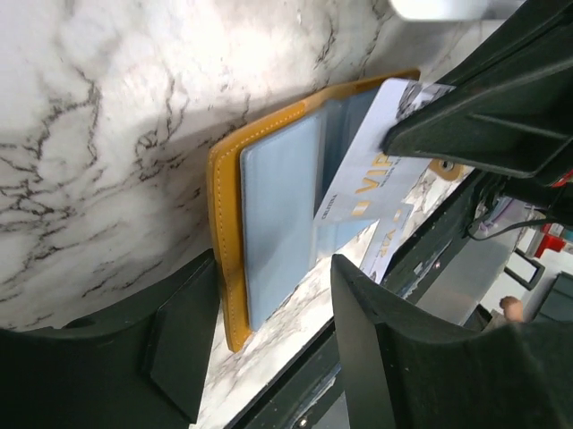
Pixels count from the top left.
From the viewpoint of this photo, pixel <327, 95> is 15.6 cm away.
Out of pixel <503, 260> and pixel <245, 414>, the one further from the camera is pixel <503, 260>.
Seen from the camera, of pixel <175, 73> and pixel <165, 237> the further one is pixel <165, 237>.
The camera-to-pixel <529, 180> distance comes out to 45.1 cm.
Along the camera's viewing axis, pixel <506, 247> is 83.4 cm out.
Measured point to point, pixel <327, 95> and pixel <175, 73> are 7.0 cm apart.
